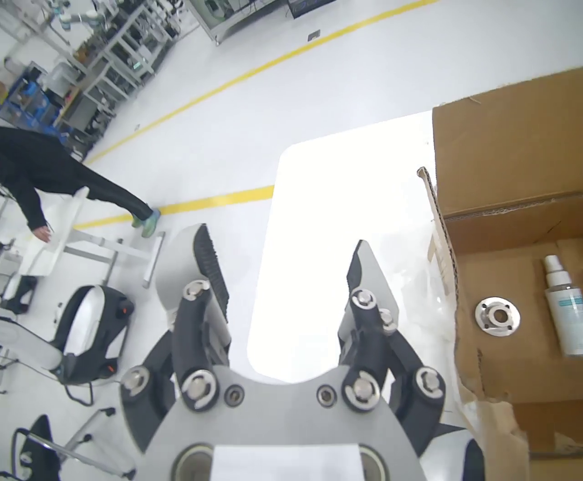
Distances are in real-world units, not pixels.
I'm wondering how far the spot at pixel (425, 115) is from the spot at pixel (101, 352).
Roughly 2.071 m
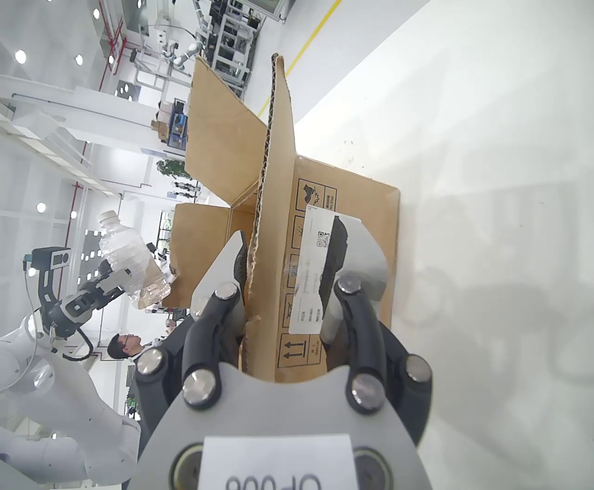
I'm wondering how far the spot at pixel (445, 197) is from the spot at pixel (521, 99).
Roughly 0.107 m
